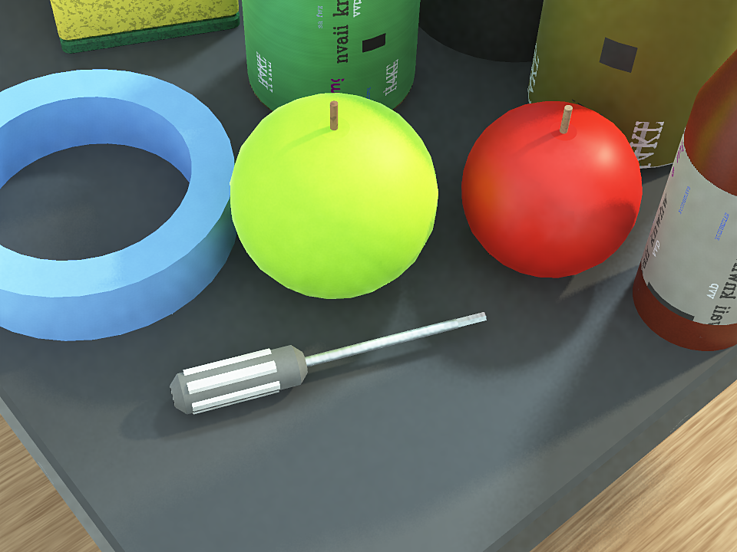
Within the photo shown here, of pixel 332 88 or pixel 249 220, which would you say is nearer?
pixel 249 220

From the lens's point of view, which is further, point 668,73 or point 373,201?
point 668,73

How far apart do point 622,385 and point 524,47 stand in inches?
6.15

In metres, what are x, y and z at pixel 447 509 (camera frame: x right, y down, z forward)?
(0.024, 0.070, 0.344)

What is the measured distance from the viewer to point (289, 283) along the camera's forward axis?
36.7 centimetres

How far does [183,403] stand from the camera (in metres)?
0.353

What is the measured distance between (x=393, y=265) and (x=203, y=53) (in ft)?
0.508

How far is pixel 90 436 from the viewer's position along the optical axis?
357mm

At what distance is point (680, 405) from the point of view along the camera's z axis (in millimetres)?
376

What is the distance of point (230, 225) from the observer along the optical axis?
0.395 metres

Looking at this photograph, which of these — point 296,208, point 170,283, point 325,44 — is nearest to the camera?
point 296,208

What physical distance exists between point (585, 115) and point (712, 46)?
0.051 m

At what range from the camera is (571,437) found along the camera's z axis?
0.360 metres

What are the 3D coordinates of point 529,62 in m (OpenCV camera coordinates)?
(0.065, -0.087, 0.467)

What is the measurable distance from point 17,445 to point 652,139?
77.7 cm

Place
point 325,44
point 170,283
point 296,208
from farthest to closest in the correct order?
1. point 325,44
2. point 170,283
3. point 296,208

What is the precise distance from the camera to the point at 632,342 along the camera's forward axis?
0.383 m

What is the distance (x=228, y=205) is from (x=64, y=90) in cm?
8.2

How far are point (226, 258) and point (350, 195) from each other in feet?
0.239

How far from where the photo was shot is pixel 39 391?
1.202 ft

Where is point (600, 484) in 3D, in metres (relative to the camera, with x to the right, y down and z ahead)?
(0.075, 0.068, 0.373)

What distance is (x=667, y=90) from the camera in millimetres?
393

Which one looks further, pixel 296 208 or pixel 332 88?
pixel 332 88
